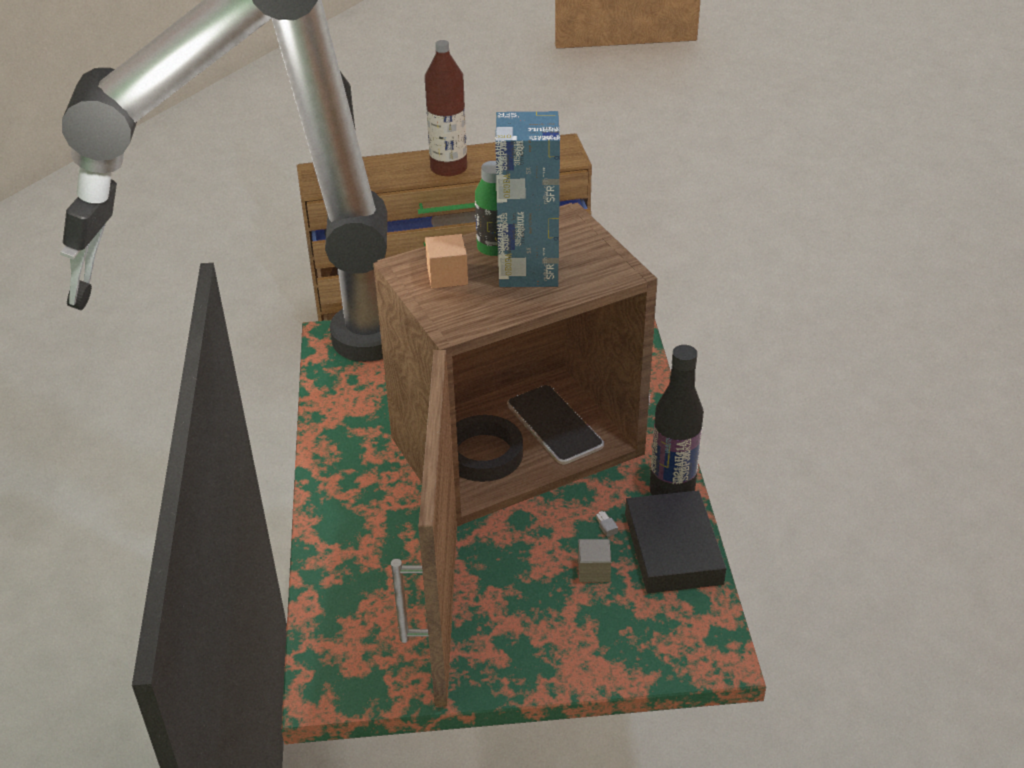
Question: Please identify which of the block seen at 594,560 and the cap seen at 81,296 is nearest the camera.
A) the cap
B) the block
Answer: B)

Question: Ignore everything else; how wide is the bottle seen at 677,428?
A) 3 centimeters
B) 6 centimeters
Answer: B)

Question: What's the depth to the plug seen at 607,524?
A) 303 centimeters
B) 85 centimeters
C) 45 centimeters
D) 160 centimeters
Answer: D)

